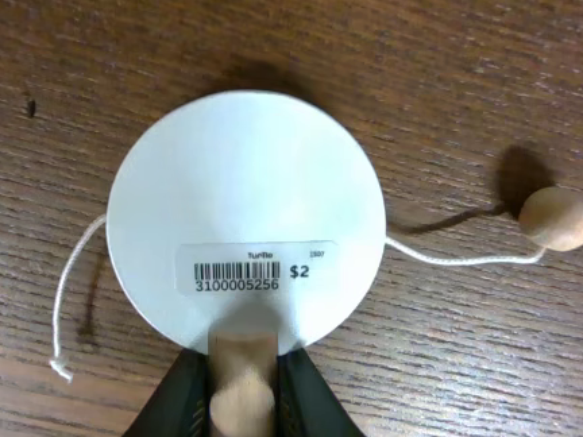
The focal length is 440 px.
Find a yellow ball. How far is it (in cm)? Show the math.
Position in the image: (559, 216)
Edge pixels: (549, 247), (567, 190)
Apparent size = sqrt((567 - 549)^2 + (247 - 190)^2) = 60 px
True size: about 1.2 cm
Depth = focal length * true size / apparent size = 440 * 1.2 / 60 = 8.8 cm
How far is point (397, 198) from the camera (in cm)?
9.0
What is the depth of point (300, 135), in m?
0.078
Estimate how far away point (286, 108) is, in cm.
7.7
